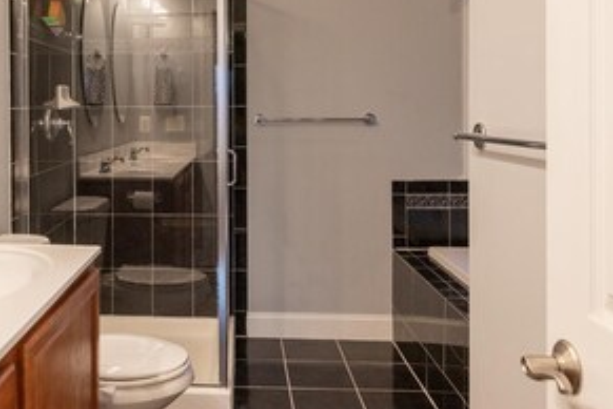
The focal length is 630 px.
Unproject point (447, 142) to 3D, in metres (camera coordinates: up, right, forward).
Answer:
(0.35, 0.71, 3.54)

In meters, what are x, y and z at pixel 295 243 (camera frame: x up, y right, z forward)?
(-0.20, -0.08, 3.53)

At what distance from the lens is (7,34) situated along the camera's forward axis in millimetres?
2229

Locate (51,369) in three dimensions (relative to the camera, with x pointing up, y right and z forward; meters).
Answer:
(-0.34, -0.52, 1.27)

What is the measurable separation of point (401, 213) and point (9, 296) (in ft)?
8.44

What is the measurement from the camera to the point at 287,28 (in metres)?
3.37

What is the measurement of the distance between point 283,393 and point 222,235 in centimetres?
73

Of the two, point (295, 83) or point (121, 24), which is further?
point (295, 83)

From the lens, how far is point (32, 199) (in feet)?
7.98

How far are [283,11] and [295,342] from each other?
69.4 inches

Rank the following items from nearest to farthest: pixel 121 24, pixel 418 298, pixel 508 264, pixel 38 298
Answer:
1. pixel 38 298
2. pixel 508 264
3. pixel 121 24
4. pixel 418 298

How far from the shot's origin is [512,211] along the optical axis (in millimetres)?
1533

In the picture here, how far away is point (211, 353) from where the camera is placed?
2.79 m

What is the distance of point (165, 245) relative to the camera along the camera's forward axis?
9.23 feet

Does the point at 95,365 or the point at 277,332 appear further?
the point at 277,332

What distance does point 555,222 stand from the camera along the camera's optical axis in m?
0.98

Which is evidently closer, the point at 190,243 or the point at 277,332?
the point at 190,243

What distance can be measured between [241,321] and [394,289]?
824 millimetres

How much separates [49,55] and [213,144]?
80 cm

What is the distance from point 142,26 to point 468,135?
1.57 metres

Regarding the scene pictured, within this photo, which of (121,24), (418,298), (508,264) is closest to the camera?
(508,264)

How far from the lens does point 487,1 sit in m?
1.61

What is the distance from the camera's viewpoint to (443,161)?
3551 mm
